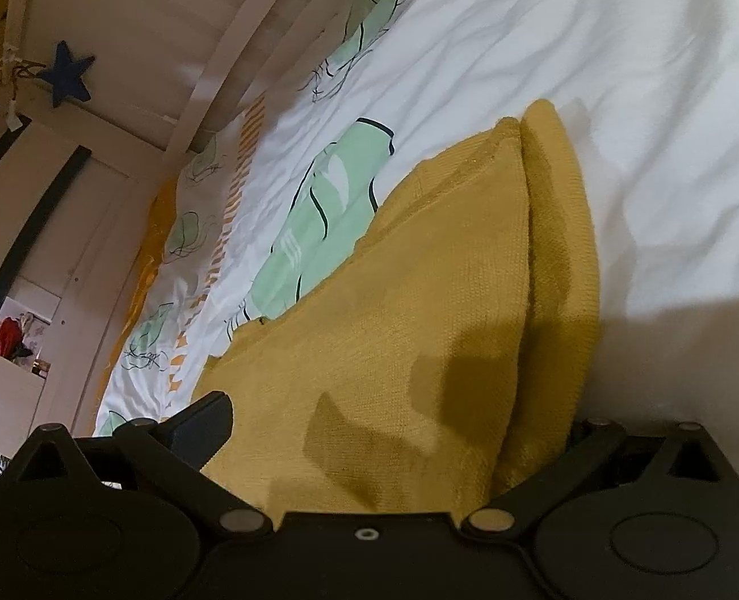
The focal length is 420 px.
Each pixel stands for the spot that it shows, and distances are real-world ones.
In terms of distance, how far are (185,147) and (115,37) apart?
438mm

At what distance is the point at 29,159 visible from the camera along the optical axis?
36.45 inches

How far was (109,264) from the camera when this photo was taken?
1.03 m

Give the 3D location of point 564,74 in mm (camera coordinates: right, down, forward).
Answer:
(85, -97, 151)

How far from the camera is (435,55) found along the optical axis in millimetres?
262

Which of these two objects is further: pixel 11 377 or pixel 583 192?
pixel 11 377

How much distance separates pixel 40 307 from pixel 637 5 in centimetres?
127.1

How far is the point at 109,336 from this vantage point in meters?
0.97

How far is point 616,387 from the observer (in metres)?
0.10

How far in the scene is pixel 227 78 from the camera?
1.00 m

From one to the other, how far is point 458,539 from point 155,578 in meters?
0.04

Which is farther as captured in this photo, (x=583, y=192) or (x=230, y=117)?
(x=230, y=117)

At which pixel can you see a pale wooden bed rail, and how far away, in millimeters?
(218,68), 951 millimeters

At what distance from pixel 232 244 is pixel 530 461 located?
648mm

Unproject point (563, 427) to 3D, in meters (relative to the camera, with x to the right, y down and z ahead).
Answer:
(0.047, 0.031, 0.093)

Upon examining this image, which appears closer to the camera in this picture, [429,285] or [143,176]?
[429,285]

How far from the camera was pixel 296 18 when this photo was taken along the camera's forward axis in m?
0.84

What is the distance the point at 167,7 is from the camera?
32.18 inches
